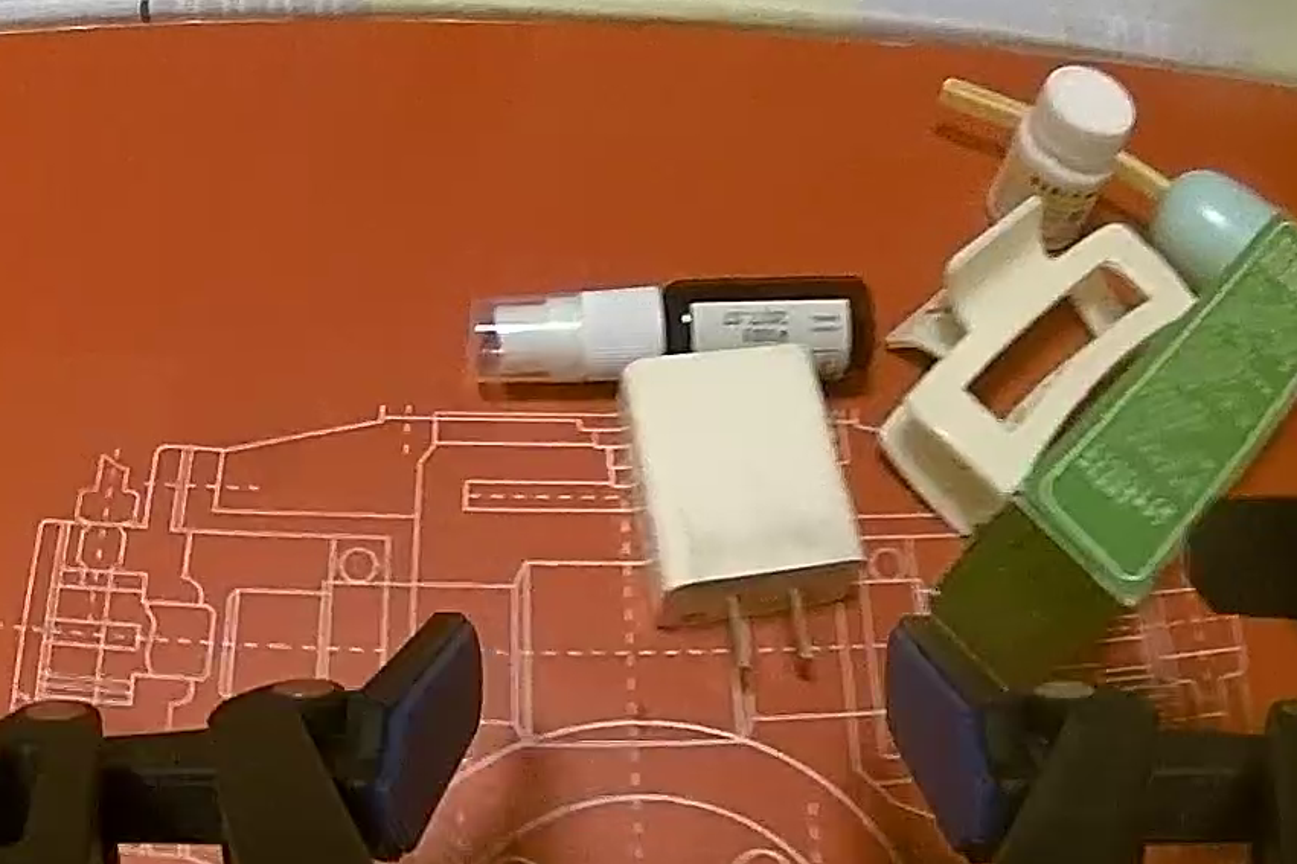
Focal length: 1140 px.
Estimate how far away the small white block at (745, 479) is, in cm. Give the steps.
Real span: about 4.0 cm
Endpoints: (640, 498), (837, 463)
Span in the image = sqrt((837 - 640)^2 + (498 - 463)^2) = 200 px
Depth = focal length * real span / span in the image = 1140 * 4.0 / 200 = 22.8 cm
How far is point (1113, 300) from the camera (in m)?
0.27
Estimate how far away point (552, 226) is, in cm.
28.1
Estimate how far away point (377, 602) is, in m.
0.23
